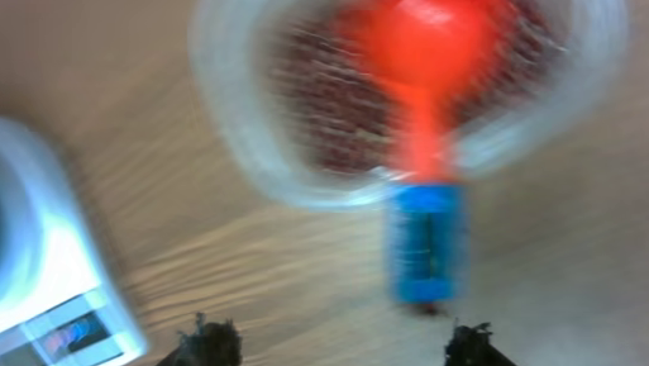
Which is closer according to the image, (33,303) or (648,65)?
(648,65)

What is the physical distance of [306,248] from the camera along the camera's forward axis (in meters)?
0.272

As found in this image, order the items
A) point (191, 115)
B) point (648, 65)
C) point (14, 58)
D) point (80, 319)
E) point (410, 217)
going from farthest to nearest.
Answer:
point (14, 58), point (80, 319), point (191, 115), point (648, 65), point (410, 217)

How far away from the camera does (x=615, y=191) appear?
0.696 ft

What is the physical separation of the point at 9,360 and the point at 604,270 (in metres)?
0.442

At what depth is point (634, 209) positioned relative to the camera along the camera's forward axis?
0.689 ft

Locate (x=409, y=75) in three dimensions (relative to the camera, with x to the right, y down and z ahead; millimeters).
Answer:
(39, -50, 189)

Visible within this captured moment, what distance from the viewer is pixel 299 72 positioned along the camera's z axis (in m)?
0.222

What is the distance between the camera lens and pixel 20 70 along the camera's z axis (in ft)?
1.093

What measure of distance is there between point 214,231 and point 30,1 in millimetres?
225

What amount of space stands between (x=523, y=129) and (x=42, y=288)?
35.4 centimetres

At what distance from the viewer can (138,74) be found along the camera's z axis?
11.79 inches

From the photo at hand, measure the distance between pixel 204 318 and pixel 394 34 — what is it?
235 mm

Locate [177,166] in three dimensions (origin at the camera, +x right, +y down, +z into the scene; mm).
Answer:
(-104, -11, 297)

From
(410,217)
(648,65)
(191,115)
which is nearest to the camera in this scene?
(410,217)

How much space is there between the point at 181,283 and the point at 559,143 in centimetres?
26.8

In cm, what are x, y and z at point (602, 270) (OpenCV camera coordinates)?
(15.5, 4.8, 21.7)

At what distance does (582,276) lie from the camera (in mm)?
221

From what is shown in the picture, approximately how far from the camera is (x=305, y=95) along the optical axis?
223 millimetres

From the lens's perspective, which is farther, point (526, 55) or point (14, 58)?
point (14, 58)

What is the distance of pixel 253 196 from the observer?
0.280 m

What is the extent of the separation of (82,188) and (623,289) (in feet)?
1.221

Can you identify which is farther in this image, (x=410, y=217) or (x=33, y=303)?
(x=33, y=303)
